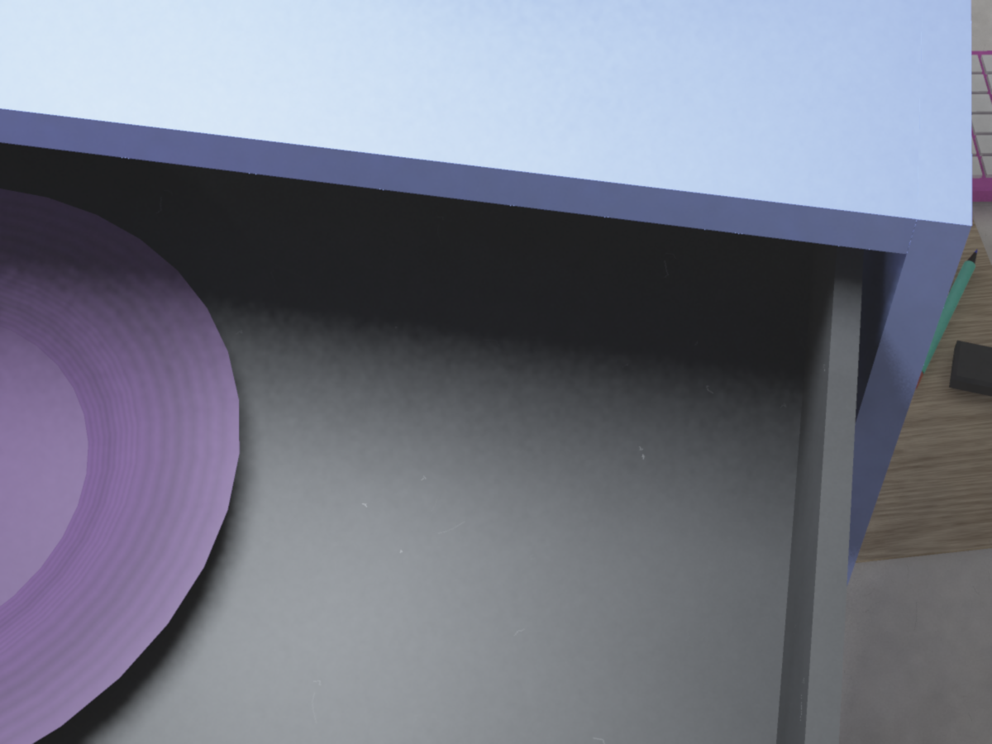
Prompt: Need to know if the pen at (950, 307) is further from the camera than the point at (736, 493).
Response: yes

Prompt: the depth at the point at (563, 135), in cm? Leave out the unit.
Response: 45.2

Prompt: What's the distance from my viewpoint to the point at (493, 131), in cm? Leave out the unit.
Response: 45.3

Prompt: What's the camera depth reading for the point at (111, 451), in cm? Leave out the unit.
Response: 50.1

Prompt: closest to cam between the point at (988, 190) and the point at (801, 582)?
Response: point at (801, 582)

